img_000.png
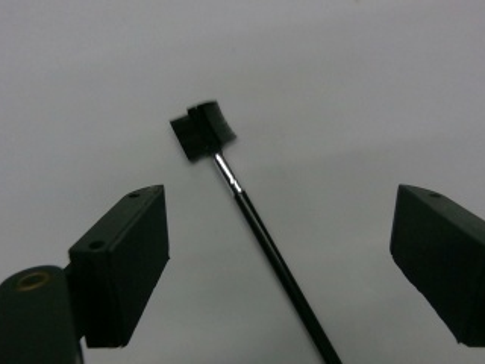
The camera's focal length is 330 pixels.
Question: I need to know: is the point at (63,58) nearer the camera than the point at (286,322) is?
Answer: No

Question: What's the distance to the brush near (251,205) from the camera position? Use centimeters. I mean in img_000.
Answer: Approximately 15.0 centimetres

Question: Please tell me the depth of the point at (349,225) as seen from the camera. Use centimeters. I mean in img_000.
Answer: Approximately 14.4 centimetres

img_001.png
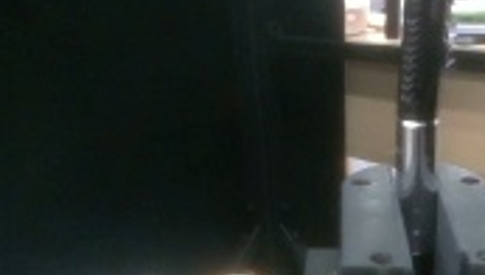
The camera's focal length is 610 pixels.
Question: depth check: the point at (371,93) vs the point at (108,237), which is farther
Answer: The point at (371,93)

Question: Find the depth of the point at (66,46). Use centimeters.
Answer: Approximately 131.1 centimetres

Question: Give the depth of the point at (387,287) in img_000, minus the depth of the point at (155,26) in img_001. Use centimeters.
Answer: -127.9 centimetres

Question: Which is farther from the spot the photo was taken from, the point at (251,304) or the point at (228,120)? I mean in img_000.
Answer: The point at (228,120)

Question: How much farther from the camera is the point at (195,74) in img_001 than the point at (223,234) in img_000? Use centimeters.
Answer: 133.4 centimetres

